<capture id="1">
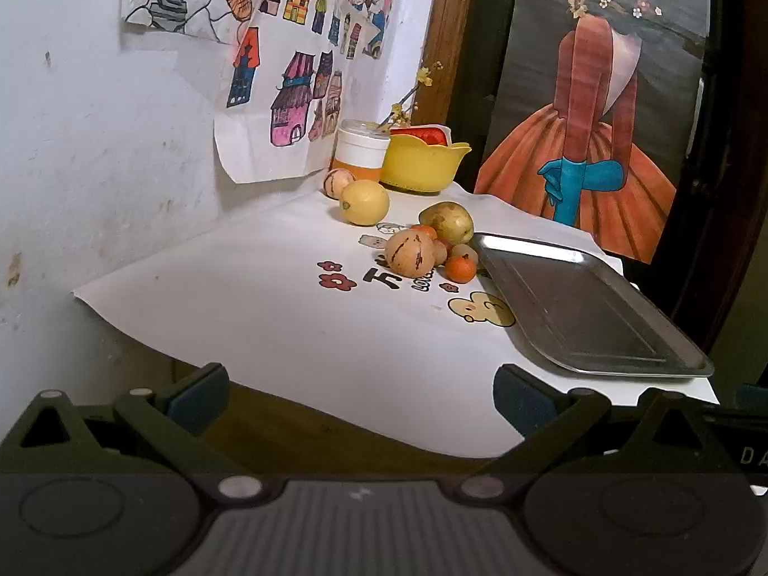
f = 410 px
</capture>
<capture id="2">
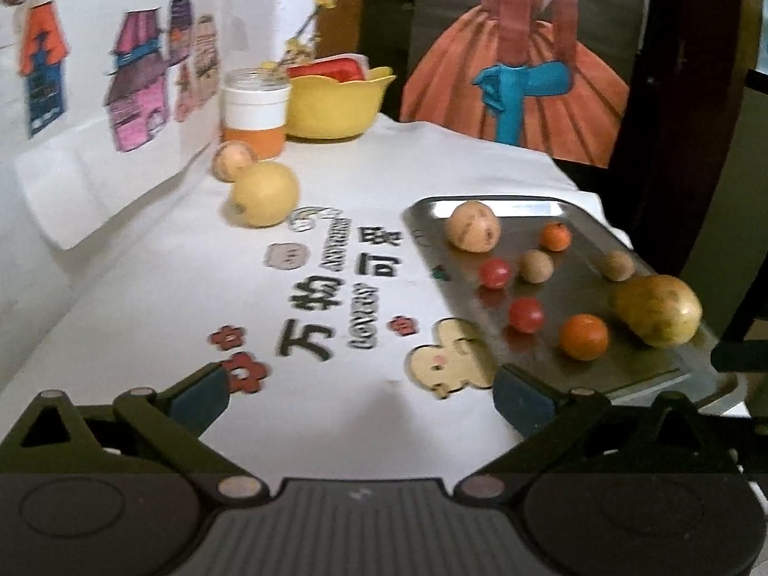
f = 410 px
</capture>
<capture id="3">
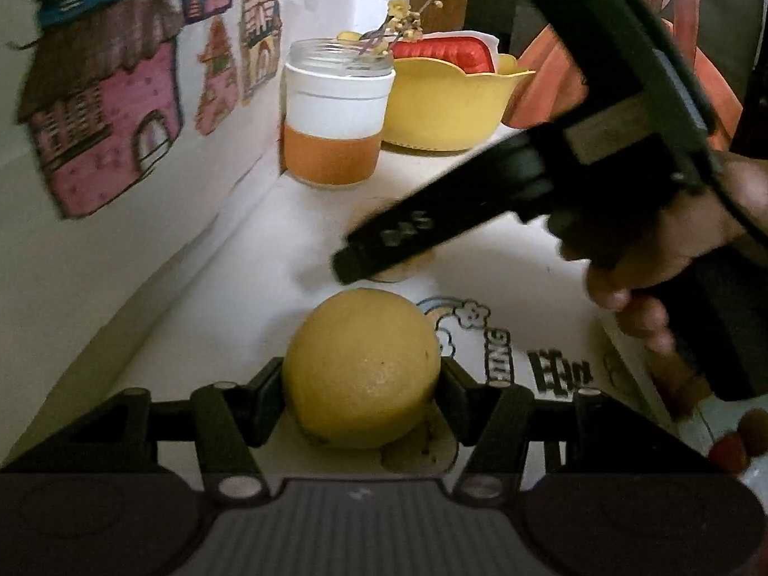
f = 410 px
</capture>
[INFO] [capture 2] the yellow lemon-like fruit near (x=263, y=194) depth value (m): 0.322
